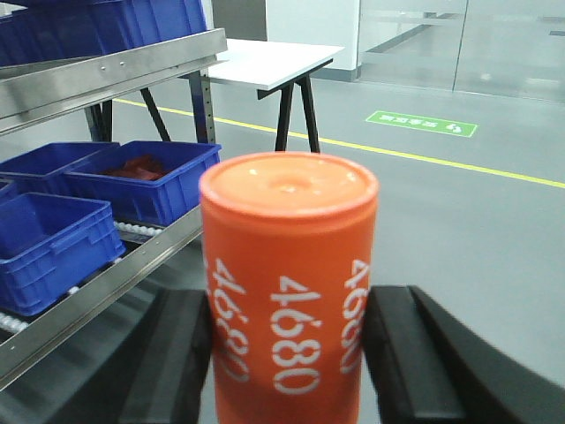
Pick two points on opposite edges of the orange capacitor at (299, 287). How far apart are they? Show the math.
Physical span ≈ 4.0 cm
Endpoints: (207, 287), (369, 287)
Span in the image = 369 - 207 = 162 px
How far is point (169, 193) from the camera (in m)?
1.412
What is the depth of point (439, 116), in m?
3.451
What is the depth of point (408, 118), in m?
3.430
